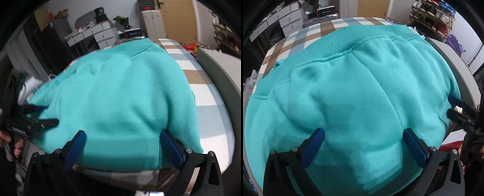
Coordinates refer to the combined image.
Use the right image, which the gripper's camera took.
> Find the distance between the spot at pixel (291,136) and the camera.
Approximately 3.8 in.
> What's the length of the vector from the sweatshirt near (357,90) to the spot at pixel (354,175)?
Approximately 4.1 in.
> How much distance separates the camera from the sweatshirt near (357,90)?
It's roughly 4.4 in from the lens.
> Is the spot at pixel (307,102) in excess of 2 in from the lens?
yes
> depth of the spot at pixel (300,124)
It's roughly 4.0 in from the lens.
> distance camera the spot at pixel (354,175)
That's 3.4 in.
